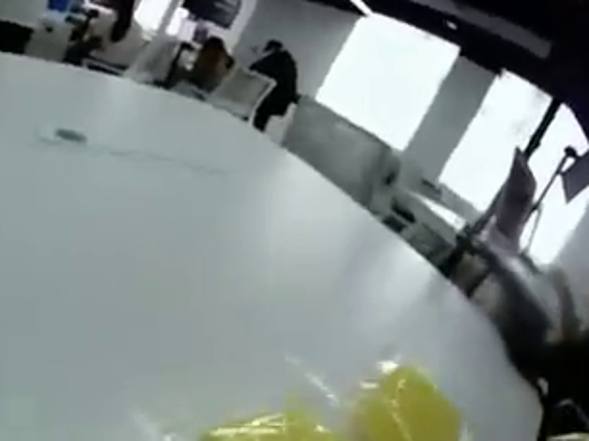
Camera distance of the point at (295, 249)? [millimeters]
about 486 millimeters

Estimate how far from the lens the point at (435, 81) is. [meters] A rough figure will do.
about 4.84 meters

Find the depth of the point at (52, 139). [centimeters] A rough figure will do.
about 41 centimeters

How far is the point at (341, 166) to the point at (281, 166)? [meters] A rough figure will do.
about 0.76 meters

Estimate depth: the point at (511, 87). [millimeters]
about 4346 millimeters

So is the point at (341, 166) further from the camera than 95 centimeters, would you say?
yes

